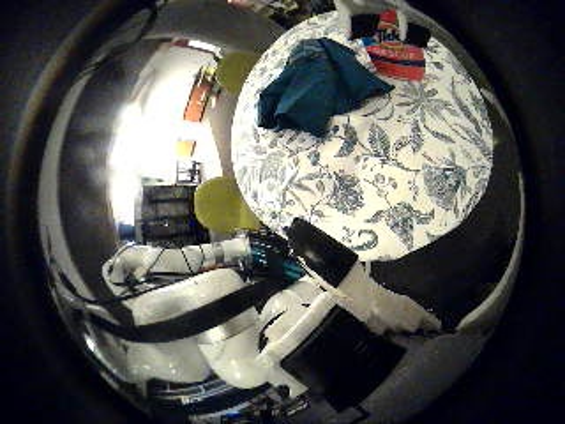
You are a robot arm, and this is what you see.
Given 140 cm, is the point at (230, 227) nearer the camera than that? yes
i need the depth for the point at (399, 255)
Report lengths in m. Roughly 0.18 m from the viewpoint.
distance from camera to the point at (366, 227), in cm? Around 22 cm.
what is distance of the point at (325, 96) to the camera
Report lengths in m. Roughly 0.21 m.
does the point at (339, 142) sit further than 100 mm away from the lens yes
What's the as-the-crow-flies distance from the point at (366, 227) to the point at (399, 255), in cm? Roughly 8 cm.
